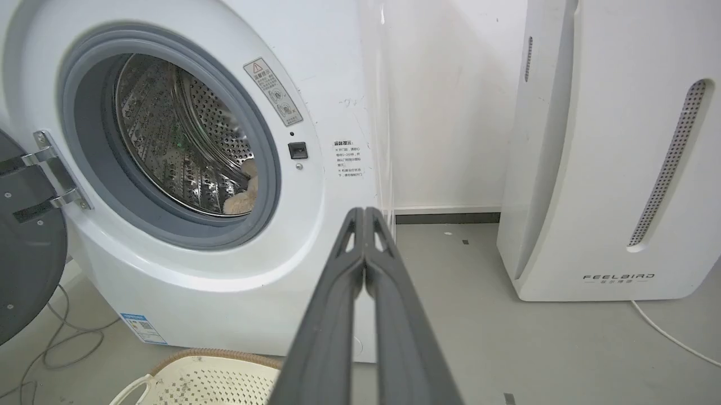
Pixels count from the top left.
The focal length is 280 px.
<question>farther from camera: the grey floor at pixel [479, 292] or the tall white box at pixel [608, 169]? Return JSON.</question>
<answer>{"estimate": "grey floor"}</answer>
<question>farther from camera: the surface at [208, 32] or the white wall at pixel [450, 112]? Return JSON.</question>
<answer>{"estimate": "white wall at pixel [450, 112]"}</answer>
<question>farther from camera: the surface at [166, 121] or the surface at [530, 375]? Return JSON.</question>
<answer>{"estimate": "surface at [166, 121]"}</answer>
